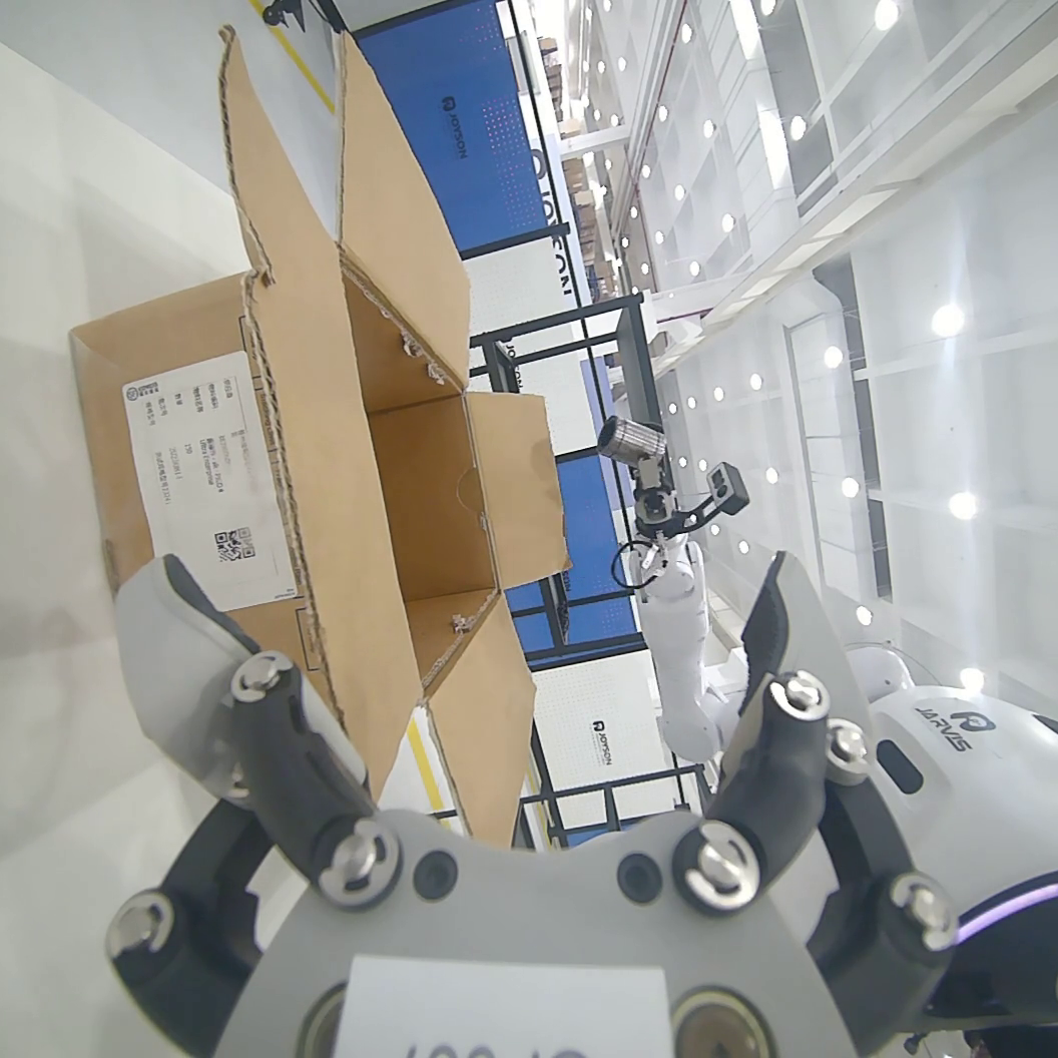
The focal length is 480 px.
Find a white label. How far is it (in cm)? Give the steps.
Pixel: (196, 435)
Opposite edges: (181, 367), (233, 609)
Apparent size = √((233 - 181)² + (609 - 367)²) = 248 px
Actual size ≈ 12.8 cm
Distance from the camera = focal length · actual size / apparent size = 480 · 12.8 / 248 = 24.8 cm
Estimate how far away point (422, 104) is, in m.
2.832
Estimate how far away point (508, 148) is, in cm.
287.2
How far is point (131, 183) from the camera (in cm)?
30.1
